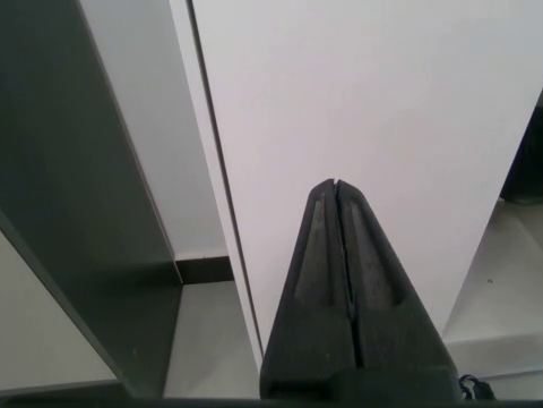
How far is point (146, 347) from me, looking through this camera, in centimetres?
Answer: Roughly 58.5 cm
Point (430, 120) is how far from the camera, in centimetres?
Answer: Roughly 28.2 cm
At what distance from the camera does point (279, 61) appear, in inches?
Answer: Roughly 9.9 in
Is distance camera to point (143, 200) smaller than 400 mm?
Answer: No
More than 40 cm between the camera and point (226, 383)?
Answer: Yes
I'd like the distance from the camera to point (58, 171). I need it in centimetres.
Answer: Roughly 40.8 cm
